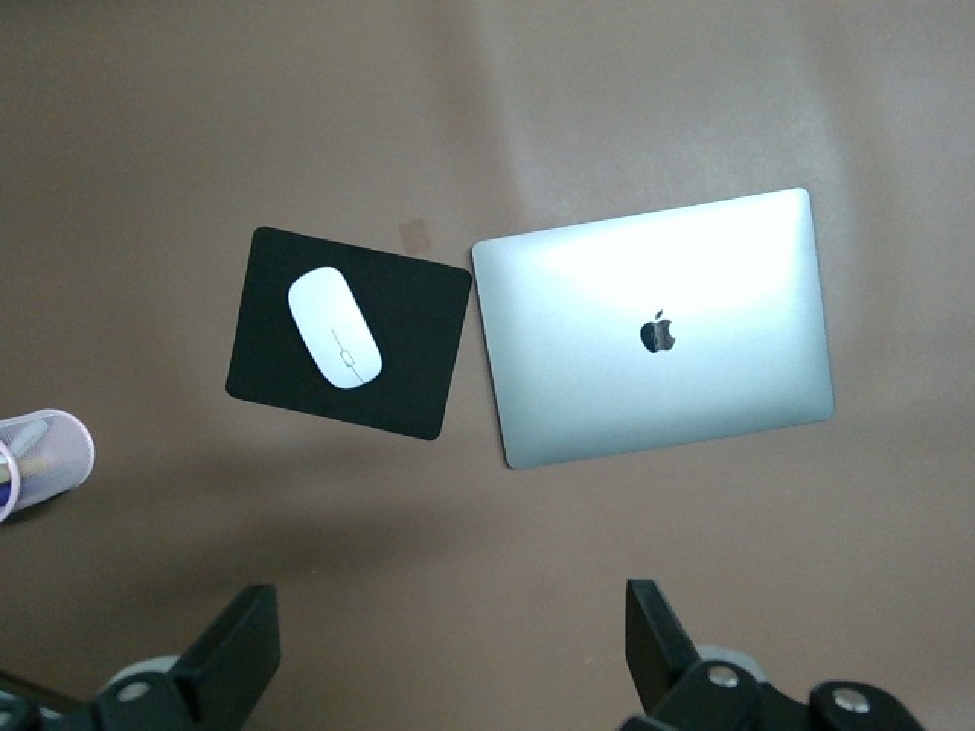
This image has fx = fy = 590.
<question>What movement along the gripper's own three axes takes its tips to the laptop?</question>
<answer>Move 15.0 centimetres to the right, 6.6 centimetres up and 37.4 centimetres forward.</answer>
